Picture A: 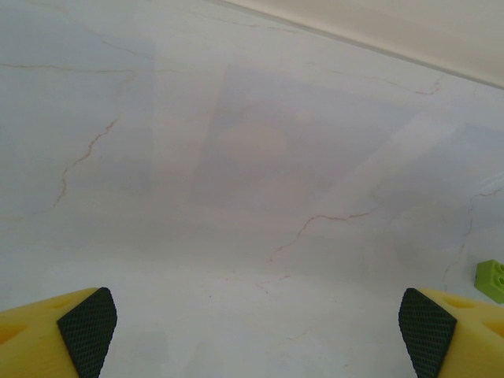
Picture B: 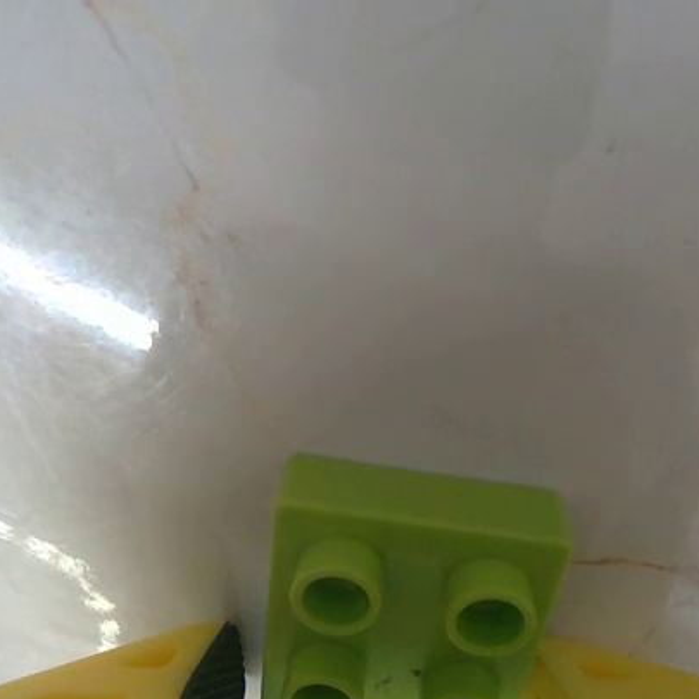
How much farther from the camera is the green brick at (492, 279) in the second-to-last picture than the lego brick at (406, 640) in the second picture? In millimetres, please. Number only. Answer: 235
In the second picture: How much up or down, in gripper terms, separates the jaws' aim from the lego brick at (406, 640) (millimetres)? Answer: up: 13
